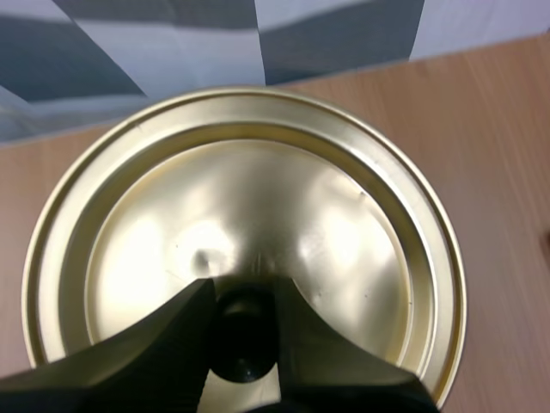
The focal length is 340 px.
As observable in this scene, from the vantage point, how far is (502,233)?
1.074 feet

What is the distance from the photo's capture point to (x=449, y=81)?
0.356 meters

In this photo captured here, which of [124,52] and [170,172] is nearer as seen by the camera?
[170,172]

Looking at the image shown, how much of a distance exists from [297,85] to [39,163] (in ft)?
0.954

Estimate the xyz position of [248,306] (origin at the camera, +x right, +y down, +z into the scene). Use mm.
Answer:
(-11, 34, 113)

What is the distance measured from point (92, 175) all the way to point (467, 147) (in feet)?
1.128

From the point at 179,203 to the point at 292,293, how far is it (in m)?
0.066

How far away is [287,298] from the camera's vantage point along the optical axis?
0.337 ft

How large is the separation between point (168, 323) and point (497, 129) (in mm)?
380

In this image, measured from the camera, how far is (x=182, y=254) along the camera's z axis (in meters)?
0.143

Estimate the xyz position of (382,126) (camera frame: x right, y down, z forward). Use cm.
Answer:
(10.6, -8.2, 34.9)

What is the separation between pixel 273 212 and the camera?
0.143 metres

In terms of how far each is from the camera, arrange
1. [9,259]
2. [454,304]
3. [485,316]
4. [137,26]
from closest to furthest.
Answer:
[454,304] → [137,26] → [485,316] → [9,259]

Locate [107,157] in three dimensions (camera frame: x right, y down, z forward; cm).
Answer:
(-7.1, -2.0, 13.6)

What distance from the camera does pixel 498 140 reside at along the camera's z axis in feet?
1.126

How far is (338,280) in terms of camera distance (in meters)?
0.141

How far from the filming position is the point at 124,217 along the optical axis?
143 millimetres

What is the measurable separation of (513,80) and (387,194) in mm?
326

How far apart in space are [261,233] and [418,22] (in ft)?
0.983

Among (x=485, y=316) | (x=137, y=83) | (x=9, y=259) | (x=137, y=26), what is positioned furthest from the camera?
(x=137, y=83)

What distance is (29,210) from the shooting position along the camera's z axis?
1.141 feet

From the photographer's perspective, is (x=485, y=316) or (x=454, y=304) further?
(x=485, y=316)

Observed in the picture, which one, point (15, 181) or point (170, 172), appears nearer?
point (170, 172)
